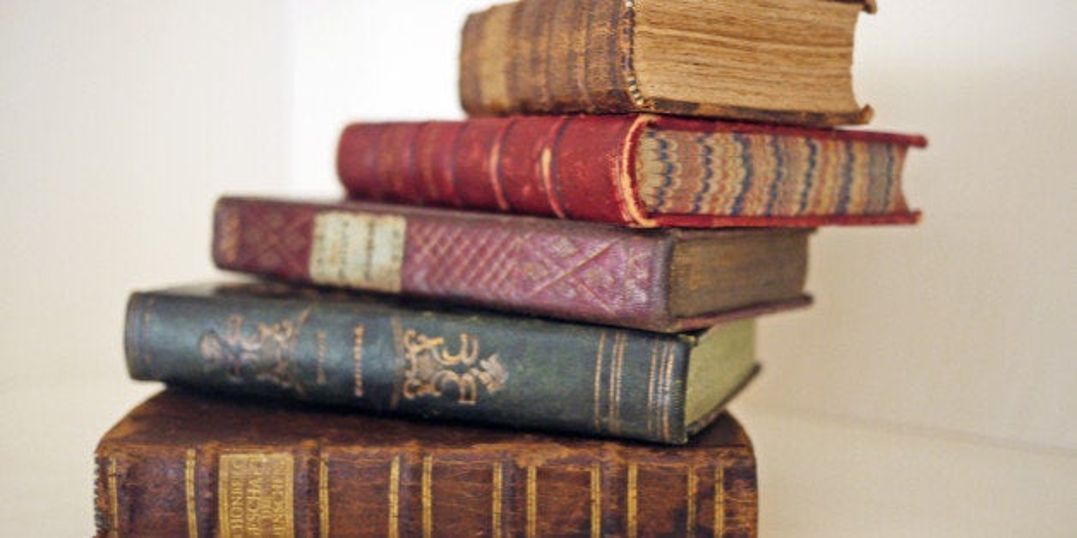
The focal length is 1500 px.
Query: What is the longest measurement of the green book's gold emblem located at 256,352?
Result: 3.1 cm
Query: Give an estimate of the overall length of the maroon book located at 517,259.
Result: 19.1 cm
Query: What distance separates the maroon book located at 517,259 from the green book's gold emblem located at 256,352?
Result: 9.1 cm
